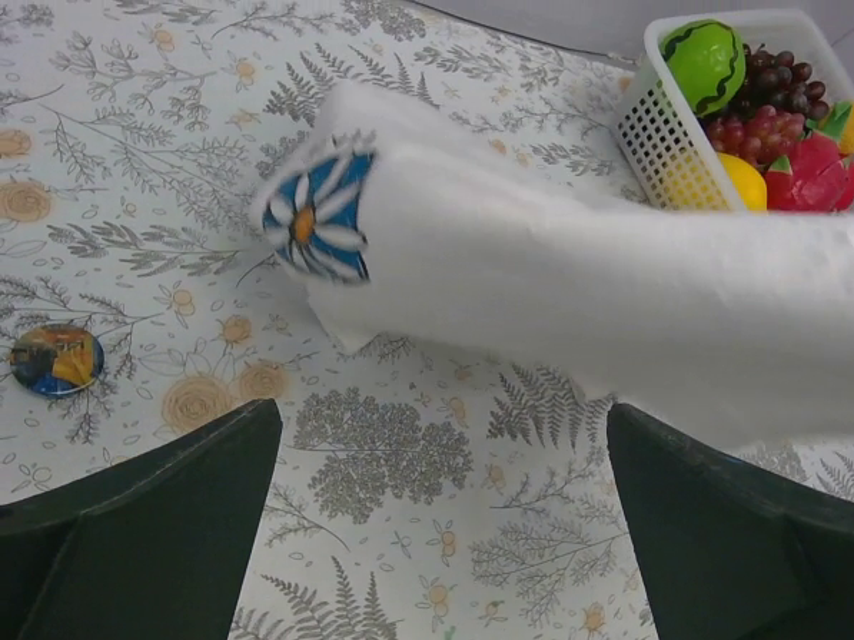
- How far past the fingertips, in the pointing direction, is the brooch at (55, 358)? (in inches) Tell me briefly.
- Estimated 4.3 inches.
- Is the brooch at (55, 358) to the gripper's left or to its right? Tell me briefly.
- Left, I think.
